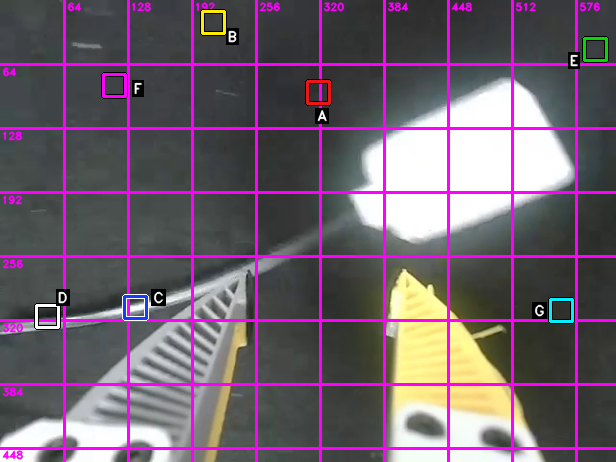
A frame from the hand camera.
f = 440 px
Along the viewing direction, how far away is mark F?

14.5 centimeters

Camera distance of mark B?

14.3 centimeters

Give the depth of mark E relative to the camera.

14.6 centimeters

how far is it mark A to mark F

6.7 centimeters

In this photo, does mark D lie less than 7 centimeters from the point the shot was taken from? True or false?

false

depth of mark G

16.1 centimeters

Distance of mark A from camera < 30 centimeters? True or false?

true

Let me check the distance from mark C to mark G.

15.5 centimeters

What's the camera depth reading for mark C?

15.7 centimeters

